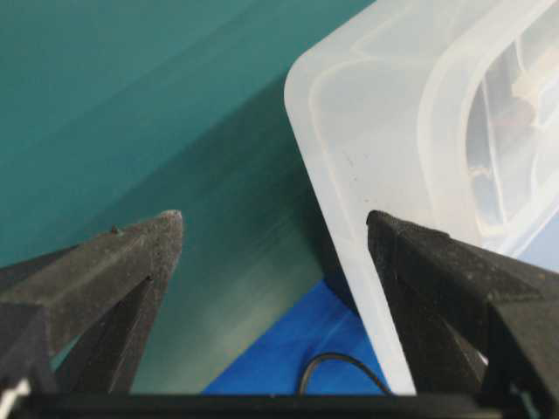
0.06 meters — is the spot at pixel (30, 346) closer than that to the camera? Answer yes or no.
No.
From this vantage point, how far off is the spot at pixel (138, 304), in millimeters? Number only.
137
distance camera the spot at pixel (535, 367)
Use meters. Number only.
0.08
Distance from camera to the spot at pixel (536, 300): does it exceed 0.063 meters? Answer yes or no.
Yes.
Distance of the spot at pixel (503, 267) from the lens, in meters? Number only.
0.11
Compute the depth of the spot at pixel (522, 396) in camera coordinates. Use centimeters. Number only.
8
